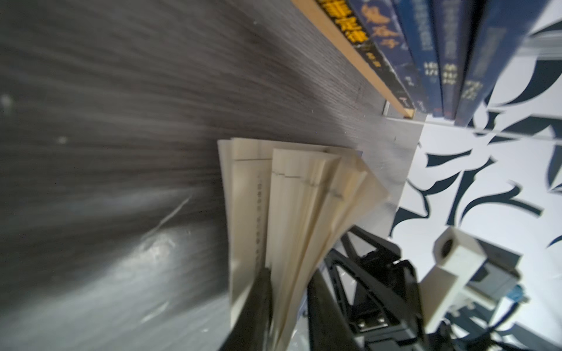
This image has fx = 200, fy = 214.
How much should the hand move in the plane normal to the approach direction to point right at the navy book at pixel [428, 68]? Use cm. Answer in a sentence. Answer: The alignment correction needed for the navy book at pixel [428, 68] in the gripper's frame is 6.1 centimeters to the right and 8.5 centimeters up.
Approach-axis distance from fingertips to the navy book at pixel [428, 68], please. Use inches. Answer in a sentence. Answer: Projected onto the approach axis, the distance from the fingertips to the navy book at pixel [428, 68] comes to 1.2 inches.
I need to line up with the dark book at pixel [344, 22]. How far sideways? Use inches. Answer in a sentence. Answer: The left-right offset of the dark book at pixel [344, 22] with respect to the end effector is 0.9 inches to the right.
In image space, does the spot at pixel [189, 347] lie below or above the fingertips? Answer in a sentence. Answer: In the picture, the spot at pixel [189, 347] is below the fingertips.
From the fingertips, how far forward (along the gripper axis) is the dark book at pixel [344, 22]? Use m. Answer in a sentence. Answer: The remaining forward travel before the fingers are even with the dark book at pixel [344, 22] is 0.030 meters.
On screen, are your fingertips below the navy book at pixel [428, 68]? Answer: Yes.
